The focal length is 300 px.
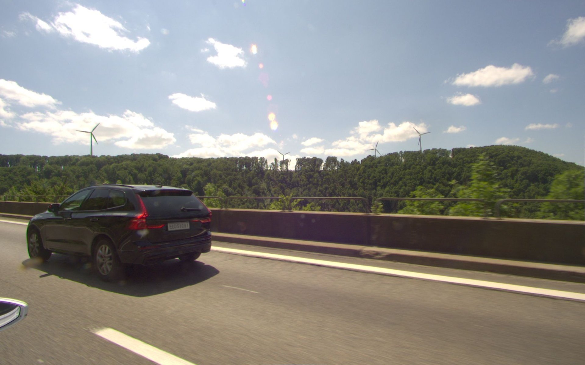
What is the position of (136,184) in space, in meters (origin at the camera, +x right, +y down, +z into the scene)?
(-2.93, -0.07, 5.62)

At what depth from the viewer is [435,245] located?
645 cm

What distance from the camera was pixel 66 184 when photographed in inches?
1160

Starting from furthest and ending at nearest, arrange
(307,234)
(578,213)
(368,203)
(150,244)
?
(578,213)
(307,234)
(368,203)
(150,244)

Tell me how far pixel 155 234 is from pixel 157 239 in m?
0.09

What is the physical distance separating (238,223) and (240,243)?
1.00 m

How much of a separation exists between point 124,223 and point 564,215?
16.0m

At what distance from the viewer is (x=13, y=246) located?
8.50 m

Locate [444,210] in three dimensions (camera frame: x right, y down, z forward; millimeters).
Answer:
(8773, 1265, 17338)

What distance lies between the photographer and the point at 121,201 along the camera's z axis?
5.09m

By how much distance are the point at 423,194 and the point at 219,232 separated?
13.9 m

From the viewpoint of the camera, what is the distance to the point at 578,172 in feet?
42.4

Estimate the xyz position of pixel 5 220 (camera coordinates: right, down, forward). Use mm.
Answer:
(-14870, 1638, 15479)

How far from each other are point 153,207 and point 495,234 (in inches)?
250

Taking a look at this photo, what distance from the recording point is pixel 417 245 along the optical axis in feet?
21.7

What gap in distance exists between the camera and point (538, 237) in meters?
5.58

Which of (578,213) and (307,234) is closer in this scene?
(307,234)

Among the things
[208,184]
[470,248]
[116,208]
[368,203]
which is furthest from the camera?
[208,184]

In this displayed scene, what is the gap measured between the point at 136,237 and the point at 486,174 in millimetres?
11235

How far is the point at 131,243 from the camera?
4607 mm

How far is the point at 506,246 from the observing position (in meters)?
5.80

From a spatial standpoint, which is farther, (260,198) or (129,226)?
(260,198)

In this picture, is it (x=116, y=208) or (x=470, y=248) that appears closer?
(x=116, y=208)
